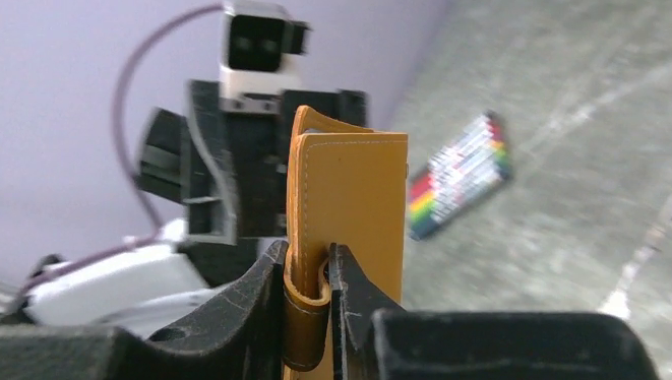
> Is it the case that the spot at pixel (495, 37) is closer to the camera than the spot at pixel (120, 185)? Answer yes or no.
Yes
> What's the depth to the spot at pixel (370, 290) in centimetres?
10.0
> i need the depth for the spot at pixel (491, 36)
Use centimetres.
58.2
